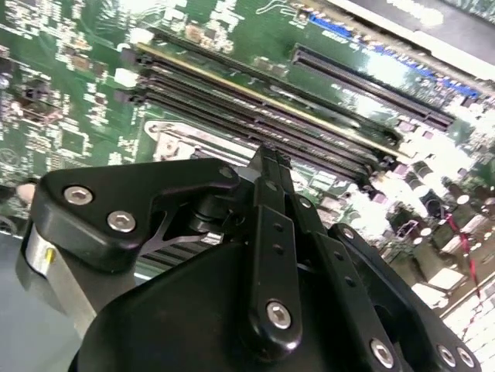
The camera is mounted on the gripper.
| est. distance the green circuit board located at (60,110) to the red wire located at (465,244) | 25.8 cm |
